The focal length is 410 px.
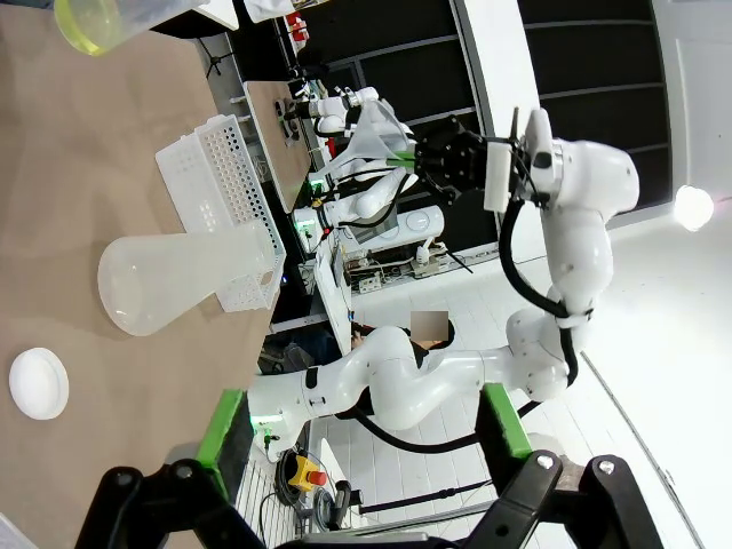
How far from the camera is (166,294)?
0.364 metres

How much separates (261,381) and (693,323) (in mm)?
3909

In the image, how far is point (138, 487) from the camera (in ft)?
0.280

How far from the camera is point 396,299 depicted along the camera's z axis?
4.859m

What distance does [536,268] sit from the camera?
462.4 centimetres

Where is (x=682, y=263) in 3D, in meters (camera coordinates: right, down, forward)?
(3.583, -0.213, 3.671)

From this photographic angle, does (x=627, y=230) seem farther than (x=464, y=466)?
Yes

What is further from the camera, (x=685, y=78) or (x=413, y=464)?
(x=685, y=78)

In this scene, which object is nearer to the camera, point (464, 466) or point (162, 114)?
point (162, 114)

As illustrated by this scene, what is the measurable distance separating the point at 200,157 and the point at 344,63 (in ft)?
12.871

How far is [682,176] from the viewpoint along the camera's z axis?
4.340 m

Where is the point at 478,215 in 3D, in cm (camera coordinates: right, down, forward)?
(138.7, -80.4, 480.2)

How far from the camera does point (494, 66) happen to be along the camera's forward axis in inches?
143.34

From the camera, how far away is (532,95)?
149.83 inches

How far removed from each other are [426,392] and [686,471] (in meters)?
2.573

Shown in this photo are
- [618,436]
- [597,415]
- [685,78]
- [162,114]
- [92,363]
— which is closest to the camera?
[92,363]

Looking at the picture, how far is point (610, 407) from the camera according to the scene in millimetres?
2663

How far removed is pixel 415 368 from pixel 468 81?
404.3cm

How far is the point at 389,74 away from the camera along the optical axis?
155.08 inches

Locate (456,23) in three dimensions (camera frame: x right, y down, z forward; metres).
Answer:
(0.973, -2.688, 3.639)

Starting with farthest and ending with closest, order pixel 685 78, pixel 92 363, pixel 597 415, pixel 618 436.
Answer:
1. pixel 685 78
2. pixel 597 415
3. pixel 618 436
4. pixel 92 363

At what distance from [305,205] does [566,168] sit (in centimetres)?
181.7

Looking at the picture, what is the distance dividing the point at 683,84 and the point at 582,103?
155.7 cm
